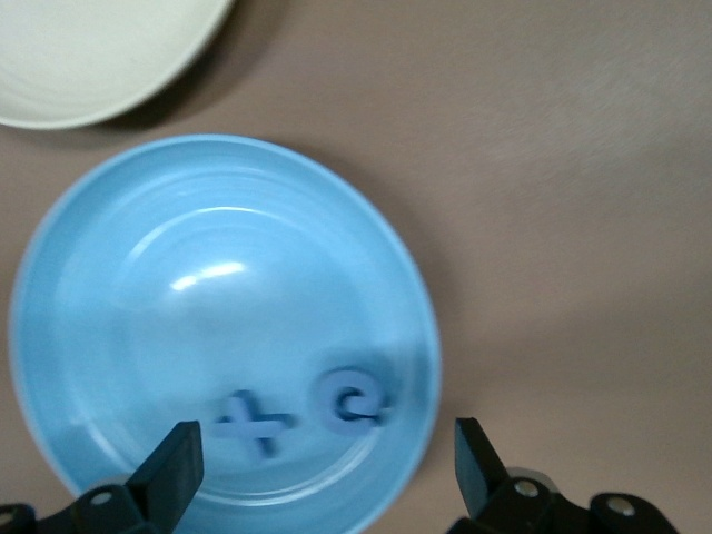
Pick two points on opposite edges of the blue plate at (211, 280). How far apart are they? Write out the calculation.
Physical size ≈ 19.8 cm
Opposite edges: (10, 334), (436, 334)
Apparent size = 436 − 10 = 426 px
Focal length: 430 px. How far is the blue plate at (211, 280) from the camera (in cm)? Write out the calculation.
Depth = focal length × physical size / apparent size = 430 × 19.8 / 426 = 20.0 cm
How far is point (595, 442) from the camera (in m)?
0.199
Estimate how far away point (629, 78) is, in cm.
18.1
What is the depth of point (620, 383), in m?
0.195
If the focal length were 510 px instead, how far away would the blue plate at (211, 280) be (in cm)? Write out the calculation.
Depth = focal length × physical size / apparent size = 510 × 19.8 / 426 = 23.7 cm
